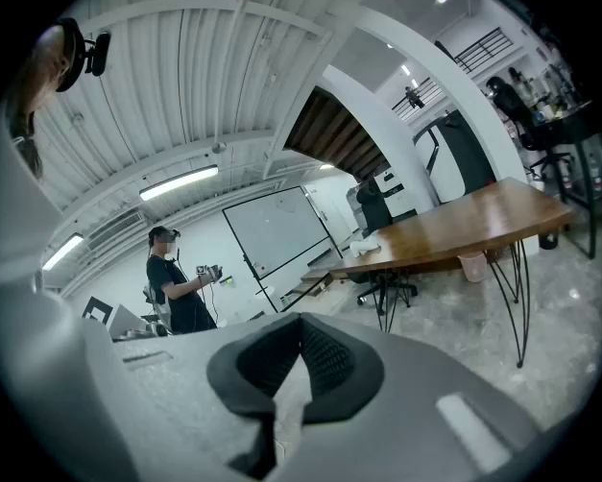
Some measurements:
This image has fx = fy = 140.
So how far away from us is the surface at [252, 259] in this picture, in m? Approx. 1.487 metres
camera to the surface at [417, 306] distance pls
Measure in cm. Approx. 96.9 centimetres
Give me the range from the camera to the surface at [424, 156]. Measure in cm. Approx. 117.6 centimetres
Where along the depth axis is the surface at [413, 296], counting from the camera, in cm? Approx. 110.6 centimetres
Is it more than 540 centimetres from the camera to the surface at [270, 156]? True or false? False
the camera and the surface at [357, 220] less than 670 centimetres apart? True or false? True
